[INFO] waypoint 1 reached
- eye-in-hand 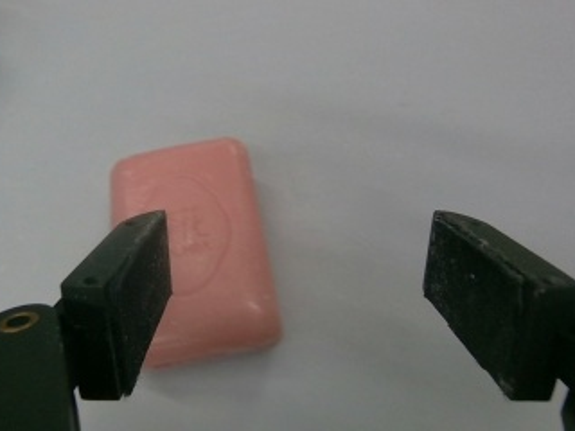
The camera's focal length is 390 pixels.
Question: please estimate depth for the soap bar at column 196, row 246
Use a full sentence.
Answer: Measured from the camera, the soap bar at column 196, row 246 is 0.126 m away.

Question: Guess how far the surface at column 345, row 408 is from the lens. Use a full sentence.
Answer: The estimated depth of the surface at column 345, row 408 from the camera is 0.127 m.

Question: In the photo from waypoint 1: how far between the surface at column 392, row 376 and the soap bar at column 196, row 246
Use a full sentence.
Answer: The segment joining the surface at column 392, row 376 and the soap bar at column 196, row 246 has a length of 0.077 m.

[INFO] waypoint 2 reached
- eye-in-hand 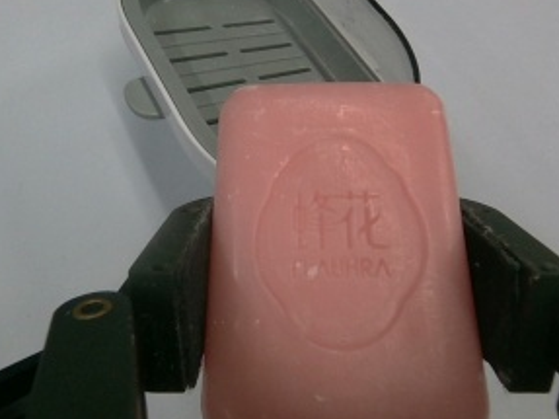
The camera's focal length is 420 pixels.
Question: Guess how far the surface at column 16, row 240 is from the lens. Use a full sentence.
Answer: Measured from the camera, the surface at column 16, row 240 is 0.176 m away.

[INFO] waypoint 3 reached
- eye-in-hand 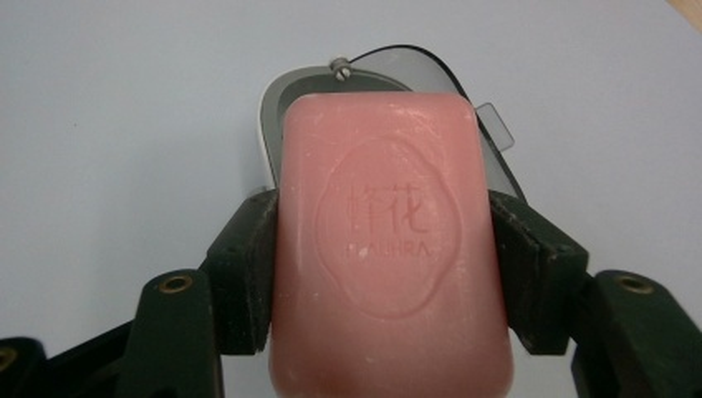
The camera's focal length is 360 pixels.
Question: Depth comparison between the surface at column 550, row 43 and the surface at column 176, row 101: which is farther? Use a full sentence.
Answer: Between the surface at column 550, row 43 and the surface at column 176, row 101, the more distant from the lens is the surface at column 550, row 43.

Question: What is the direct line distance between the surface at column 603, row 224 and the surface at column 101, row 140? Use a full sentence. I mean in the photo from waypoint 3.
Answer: The Euclidean distance from the surface at column 603, row 224 to the surface at column 101, row 140 measures 0.277 m.

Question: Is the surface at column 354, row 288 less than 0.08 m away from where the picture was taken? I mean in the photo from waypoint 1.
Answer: no

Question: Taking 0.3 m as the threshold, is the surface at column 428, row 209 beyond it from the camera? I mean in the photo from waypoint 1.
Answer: no

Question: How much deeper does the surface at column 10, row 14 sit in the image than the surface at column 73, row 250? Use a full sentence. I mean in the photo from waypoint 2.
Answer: The depth of the surface at column 10, row 14 exceeds that of the surface at column 73, row 250 by 0.064 m.

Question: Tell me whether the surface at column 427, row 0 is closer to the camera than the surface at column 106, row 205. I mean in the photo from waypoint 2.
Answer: no

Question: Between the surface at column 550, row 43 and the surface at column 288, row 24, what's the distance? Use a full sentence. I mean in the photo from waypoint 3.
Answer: The vector from the surface at column 550, row 43 to the surface at column 288, row 24 has a length of 0.190 m.

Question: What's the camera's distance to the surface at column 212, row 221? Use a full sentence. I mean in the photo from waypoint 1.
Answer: The distance from the camera to the surface at column 212, row 221 is 0.130 m.

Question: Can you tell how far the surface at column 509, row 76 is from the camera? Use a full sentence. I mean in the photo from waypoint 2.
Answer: The distance between the camera and the surface at column 509, row 76 comes out to 0.219 m.

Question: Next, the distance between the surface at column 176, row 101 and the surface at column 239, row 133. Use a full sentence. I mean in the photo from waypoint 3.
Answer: Measured in 3D, the distance from the surface at column 176, row 101 to the surface at column 239, row 133 is 0.047 m.

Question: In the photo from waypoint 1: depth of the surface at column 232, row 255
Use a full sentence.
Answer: The distance from the camera to the surface at column 232, row 255 is 0.125 m.

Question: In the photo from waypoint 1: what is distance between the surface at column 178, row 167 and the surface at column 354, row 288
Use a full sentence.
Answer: The vector from the surface at column 178, row 167 to the surface at column 354, row 288 has a length of 0.077 m.

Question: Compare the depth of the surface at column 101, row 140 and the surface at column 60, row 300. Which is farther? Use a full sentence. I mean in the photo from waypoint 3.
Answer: Depth comparison of the surface at column 101, row 140 and the surface at column 60, row 300: the farther is the surface at column 101, row 140.

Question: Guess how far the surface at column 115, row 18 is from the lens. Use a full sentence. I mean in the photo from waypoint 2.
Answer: Seen from the camera, the surface at column 115, row 18 lies at a depth of 0.237 m.

